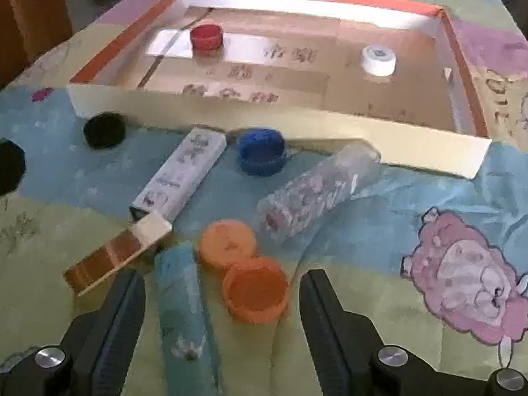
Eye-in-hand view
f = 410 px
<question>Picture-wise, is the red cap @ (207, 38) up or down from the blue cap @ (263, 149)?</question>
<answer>up</answer>
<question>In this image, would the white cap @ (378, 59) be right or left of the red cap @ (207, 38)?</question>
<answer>right</answer>
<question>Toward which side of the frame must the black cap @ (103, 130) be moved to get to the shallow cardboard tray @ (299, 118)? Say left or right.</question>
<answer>right</answer>
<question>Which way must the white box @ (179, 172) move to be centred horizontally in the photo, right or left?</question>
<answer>right</answer>
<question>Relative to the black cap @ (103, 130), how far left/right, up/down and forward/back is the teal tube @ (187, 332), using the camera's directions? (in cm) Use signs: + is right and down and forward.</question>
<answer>+7.0, +10.0, -11.3</answer>
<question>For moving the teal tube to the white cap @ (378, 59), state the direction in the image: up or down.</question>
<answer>up</answer>
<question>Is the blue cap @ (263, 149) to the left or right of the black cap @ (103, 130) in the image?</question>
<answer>right</answer>
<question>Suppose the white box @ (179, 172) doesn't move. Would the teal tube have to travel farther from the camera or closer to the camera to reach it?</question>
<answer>farther</answer>
